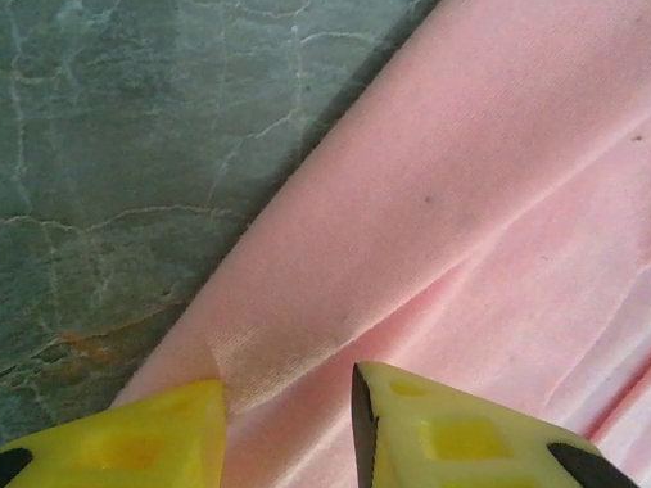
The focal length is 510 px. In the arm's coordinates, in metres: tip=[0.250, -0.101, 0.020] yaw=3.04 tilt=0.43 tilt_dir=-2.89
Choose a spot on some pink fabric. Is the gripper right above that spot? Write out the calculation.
Pink fabric: pixel (486, 234)
Where the gripper would land: (276, 372)
Gap right in the image ≈ 0.046 m
Gap up in the image ≈ 0.023 m
Image right, in the arm's axes = (cos(yaw), sin(yaw)) = (cos(3.04), sin(3.04)) = (-0.995, 0.101)
Image up, in the arm's axes = (-sin(yaw), cos(yaw)) = (-0.101, -0.995)
Move = gap right · image right + gap up · image up = 0.046 · (-0.995, 0.101) + 0.023 · (-0.101, -0.995) = (-0.048, -0.018) m
Goal = tip + move = (0.250, -0.101) + (-0.048, -0.018) = (0.202, -0.119) m
Distance to move = √((-0.048)² + (-0.018)²) = 0.051 m
Lined up (within 0.02 m)? 0.051 ≥ 0.02, so no
